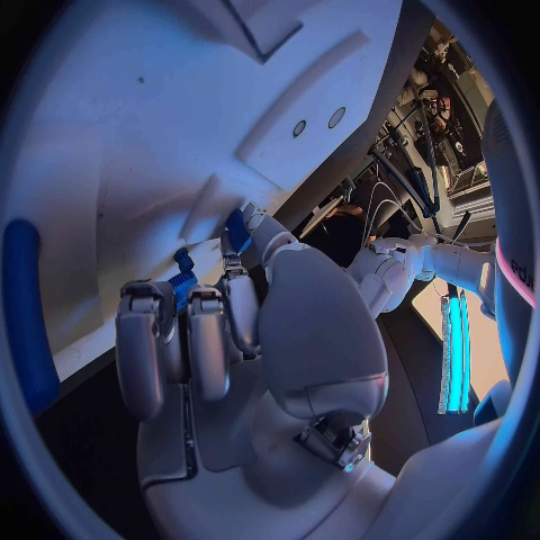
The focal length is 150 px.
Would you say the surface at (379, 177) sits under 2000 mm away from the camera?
yes

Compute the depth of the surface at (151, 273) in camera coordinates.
roughly 108 mm

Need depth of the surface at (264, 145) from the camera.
roughly 84 mm

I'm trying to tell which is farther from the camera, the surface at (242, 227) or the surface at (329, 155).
the surface at (329, 155)

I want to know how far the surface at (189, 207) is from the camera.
roughly 90 mm

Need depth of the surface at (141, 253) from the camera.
roughly 82 mm

